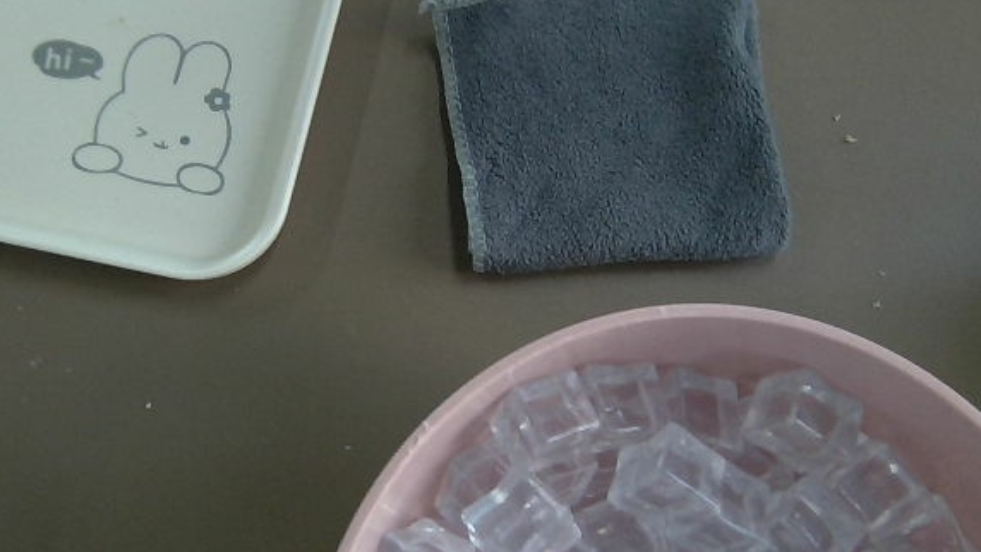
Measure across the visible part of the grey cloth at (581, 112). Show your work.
True size: about 12.0 cm
Edge pixels: (453, 134), (761, 83)
Size in pixels = sqrt((761 - 453)^2 + (134 - 83)^2) = 312 px
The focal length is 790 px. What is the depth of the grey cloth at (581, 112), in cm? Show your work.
Distance from the camera = focal length * true size / size in pixels = 790 * 12.0 / 312 = 30.4 cm
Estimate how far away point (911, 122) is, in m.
0.324
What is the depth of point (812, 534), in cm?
22.9
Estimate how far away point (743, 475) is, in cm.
23.3
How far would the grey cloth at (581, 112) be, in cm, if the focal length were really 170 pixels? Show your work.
Distance from the camera = focal length * true size / size in pixels = 170 * 12.0 / 312 = 6.5 cm
